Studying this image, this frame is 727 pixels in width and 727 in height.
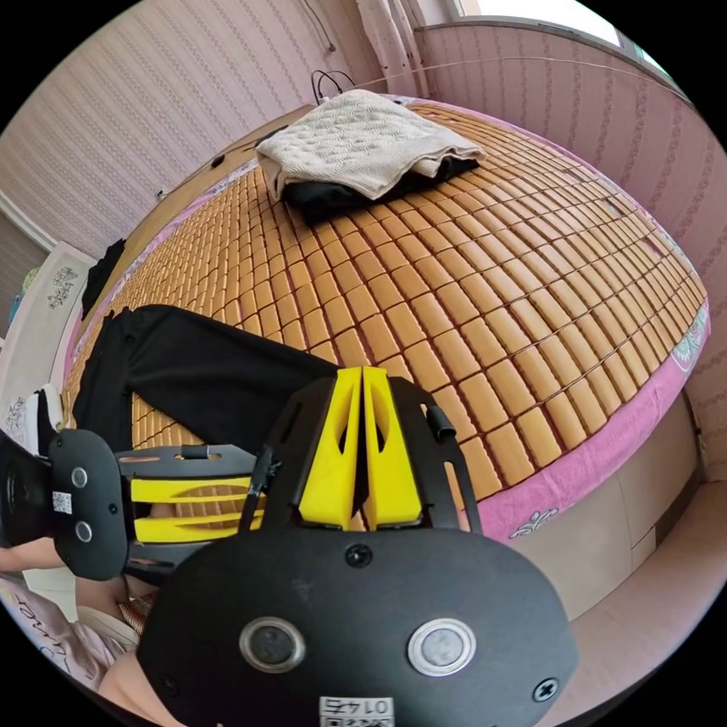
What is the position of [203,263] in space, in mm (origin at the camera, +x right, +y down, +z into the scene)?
(-353, -222, 427)

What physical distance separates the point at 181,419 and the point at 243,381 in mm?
132

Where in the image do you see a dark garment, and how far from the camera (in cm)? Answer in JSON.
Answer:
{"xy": [333, 196], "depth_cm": 29.8}

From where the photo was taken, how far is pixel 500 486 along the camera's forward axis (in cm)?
15.7

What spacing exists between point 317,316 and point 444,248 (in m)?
0.172

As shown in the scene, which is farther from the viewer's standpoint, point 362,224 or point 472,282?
point 362,224

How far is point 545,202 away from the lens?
9.66 inches

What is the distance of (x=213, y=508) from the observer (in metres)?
0.220

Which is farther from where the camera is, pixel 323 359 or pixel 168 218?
pixel 168 218

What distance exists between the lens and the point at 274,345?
0.268 m

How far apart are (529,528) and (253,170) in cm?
108.3

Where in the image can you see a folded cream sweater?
(358, 144)

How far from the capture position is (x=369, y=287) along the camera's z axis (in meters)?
0.263

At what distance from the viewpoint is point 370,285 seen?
26.2 centimetres

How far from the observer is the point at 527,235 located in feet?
0.763

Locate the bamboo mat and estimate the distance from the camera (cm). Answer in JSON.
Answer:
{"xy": [494, 292], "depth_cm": 21.8}

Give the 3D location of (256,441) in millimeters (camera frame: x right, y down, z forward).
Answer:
(-117, 84, 233)

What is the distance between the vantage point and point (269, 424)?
23.6 centimetres

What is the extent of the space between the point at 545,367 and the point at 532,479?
0.099 metres
